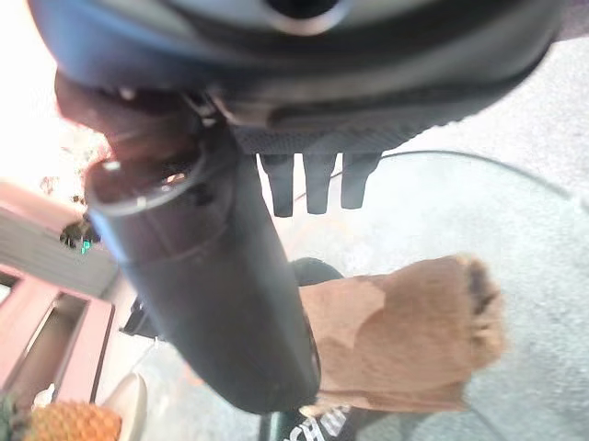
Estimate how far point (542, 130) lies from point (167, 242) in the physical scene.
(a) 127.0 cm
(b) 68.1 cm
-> (b)
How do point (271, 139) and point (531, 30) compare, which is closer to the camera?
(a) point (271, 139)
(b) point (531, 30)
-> (b)
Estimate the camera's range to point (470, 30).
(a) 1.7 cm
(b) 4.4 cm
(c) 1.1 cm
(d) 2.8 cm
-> (b)
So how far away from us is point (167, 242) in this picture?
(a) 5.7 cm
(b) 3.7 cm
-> (a)
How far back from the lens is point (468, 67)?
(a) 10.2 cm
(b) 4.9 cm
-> (b)
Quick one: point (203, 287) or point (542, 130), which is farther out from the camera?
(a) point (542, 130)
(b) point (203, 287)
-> (a)
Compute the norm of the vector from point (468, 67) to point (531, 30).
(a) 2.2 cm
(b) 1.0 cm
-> (b)
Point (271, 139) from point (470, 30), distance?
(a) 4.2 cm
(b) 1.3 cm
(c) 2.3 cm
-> (a)
